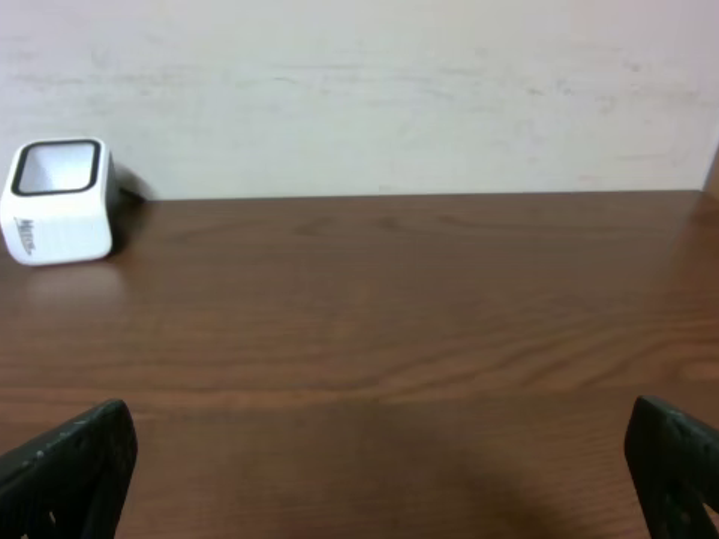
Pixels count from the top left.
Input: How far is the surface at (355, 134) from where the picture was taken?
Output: In camera coordinates, the surface at (355, 134) has a depth of 564 mm.
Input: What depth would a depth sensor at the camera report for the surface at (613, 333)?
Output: In camera coordinates, the surface at (613, 333) has a depth of 379 mm.
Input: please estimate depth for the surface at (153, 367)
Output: The distance from the camera to the surface at (153, 367) comes out to 345 mm.
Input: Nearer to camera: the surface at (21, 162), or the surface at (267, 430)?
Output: Between the surface at (21, 162) and the surface at (267, 430), the one that comes first in depth is the surface at (267, 430).
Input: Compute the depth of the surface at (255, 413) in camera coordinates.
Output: The surface at (255, 413) has a depth from the camera of 309 mm.
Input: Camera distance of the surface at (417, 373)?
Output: The surface at (417, 373) sits 340 mm from the camera.
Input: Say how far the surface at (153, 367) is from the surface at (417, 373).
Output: The estimated distance from the surface at (417, 373) to the surface at (153, 367) is 185 mm.
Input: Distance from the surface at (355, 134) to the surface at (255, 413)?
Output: The surface at (255, 413) and the surface at (355, 134) sit about 361 mm from each other.
